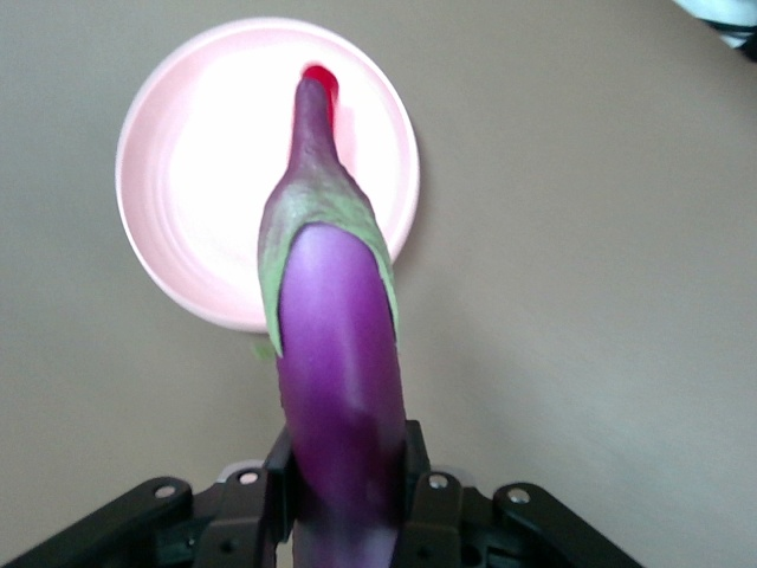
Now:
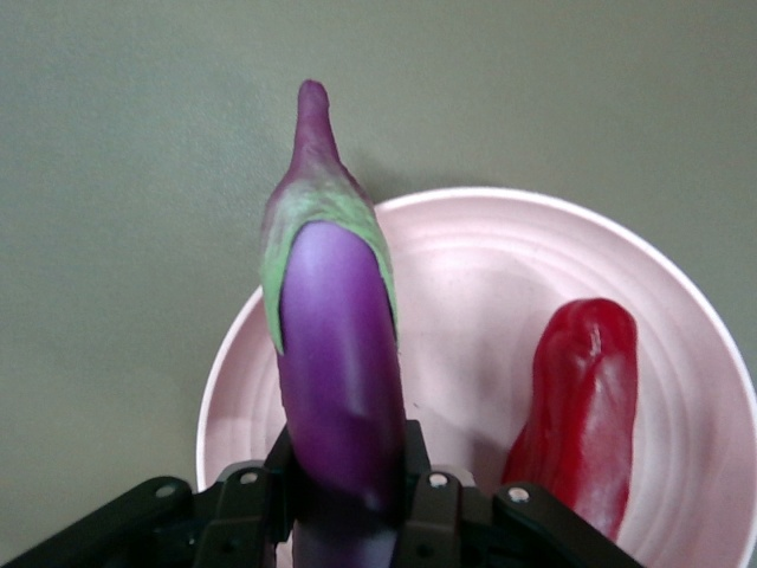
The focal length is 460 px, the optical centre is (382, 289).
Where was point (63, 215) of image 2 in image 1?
[76, 36]
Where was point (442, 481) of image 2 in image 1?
on the gripper
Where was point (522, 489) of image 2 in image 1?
on the gripper
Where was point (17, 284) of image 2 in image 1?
[43, 73]
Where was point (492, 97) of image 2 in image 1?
out of view
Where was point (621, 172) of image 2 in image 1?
[392, 41]
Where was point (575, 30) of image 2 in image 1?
out of view
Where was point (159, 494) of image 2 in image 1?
on the gripper
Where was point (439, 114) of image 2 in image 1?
[294, 0]
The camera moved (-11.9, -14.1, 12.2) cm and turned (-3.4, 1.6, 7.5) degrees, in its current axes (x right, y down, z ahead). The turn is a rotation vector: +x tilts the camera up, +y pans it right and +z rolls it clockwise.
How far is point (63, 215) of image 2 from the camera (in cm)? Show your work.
Same point in image 1: (76, 36)
Lens distortion: small
Corrected for the turn = (76, 36) rotated by (3.4, -1.6, -7.5) degrees = (12, 40)
Disparity in y = 40 - 215 = -175 px
Pixels from centre = 40 - 289 = -249 px
Depth = (focal length · move down - pixels from centre · move ahead) / disparity = (460 · (-14.1) - (-249) · 12.2) / (-175) = (-6486 - (-3037.8)) / (-175) = -3448.2 / (-175) = 19.7 cm
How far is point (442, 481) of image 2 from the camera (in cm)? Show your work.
Same point in image 1: it moves with the camera, so can't triangulate
Depth ≈ 11.7 cm
